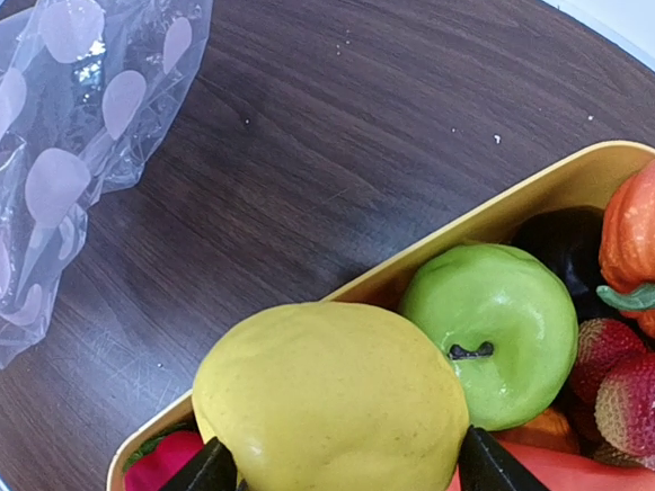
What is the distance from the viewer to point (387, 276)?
13.9 cm

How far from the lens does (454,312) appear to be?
0.407ft

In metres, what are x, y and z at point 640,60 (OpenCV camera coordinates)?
(0.282, -0.170, 0.235)

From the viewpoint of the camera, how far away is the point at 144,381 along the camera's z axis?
25.2 cm

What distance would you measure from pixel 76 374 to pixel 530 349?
326mm

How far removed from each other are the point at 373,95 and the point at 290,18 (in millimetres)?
108

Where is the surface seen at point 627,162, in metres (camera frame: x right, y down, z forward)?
(0.122, -0.034, 0.120)

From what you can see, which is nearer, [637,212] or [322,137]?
[637,212]

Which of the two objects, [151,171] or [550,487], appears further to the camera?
[151,171]

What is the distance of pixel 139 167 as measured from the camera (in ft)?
0.89

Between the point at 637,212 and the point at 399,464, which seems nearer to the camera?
the point at 399,464

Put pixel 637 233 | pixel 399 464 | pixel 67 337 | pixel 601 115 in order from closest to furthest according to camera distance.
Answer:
pixel 399 464, pixel 637 233, pixel 601 115, pixel 67 337

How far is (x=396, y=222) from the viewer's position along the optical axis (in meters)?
0.24

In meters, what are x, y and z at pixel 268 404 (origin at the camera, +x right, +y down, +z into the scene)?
(-0.013, 0.034, 0.077)

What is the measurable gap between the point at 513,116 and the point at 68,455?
1.519 ft

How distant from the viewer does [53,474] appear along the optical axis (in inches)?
9.93

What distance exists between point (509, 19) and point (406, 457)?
32.6cm

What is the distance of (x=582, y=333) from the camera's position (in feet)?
0.45

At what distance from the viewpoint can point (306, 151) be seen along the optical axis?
260 millimetres

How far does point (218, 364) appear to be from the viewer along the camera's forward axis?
0.09m

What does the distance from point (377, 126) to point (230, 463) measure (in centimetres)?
22.8

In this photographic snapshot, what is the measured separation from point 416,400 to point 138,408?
0.25m

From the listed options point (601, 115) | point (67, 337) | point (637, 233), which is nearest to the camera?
point (637, 233)
